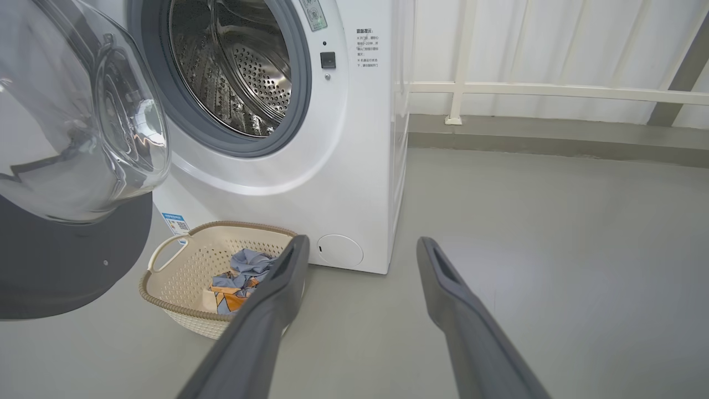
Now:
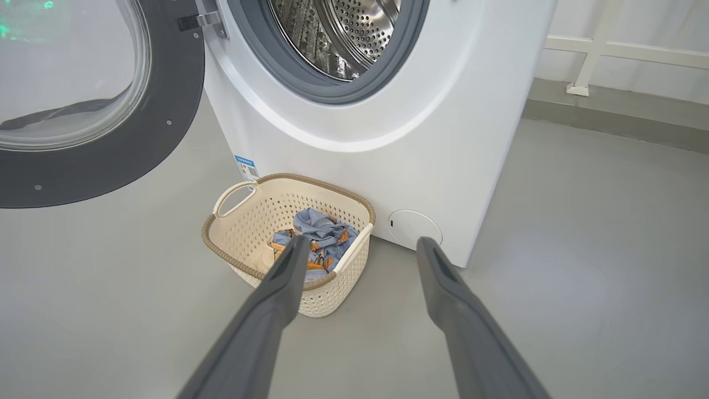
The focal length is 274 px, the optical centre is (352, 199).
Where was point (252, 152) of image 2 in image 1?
[181, 207]
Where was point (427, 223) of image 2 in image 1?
[349, 243]
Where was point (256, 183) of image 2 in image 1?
[187, 235]
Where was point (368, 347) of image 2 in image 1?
[315, 360]
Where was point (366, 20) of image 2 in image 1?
[272, 83]
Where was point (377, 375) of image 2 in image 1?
[325, 382]
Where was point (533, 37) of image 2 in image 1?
[382, 101]
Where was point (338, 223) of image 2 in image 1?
[273, 257]
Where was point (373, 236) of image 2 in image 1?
[308, 262]
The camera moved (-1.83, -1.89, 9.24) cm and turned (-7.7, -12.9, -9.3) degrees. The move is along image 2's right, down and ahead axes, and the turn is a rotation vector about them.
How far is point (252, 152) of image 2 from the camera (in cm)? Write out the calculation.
In image 1: (181, 207)
Lens distortion: small
With the camera's turn undone = (181, 207) rotated by (7.7, 12.9, 9.3) degrees = (259, 151)
Shift in x = 259 − 252 = 7 px, too small to triangulate
Depth by eye ≈ 59.2 cm
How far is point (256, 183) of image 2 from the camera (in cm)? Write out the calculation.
In image 1: (187, 235)
Lens distortion: small
With the camera's turn undone = (187, 235) rotated by (7.7, 12.9, 9.3) degrees = (262, 177)
Shift in x = 262 − 256 = 6 px, too small to triangulate
Depth by eye ≈ 54.3 cm
